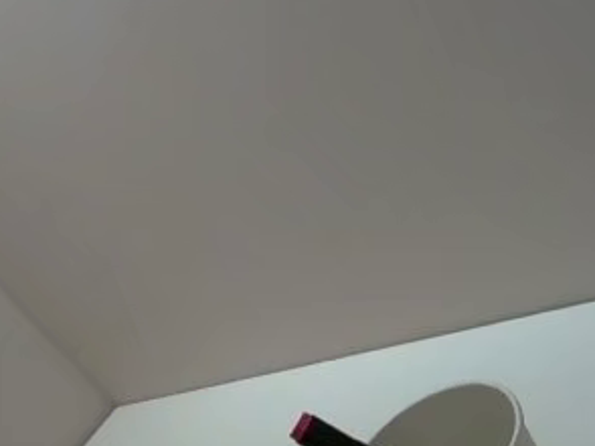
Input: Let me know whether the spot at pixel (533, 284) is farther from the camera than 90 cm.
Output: No
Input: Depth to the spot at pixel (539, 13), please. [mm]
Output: 478 mm
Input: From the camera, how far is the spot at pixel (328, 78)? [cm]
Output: 57.1 cm
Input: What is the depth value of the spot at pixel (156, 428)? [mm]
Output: 876 mm
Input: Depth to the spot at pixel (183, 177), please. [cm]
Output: 70.1 cm
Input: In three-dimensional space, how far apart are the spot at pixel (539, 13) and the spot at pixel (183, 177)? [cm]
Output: 33.3 cm
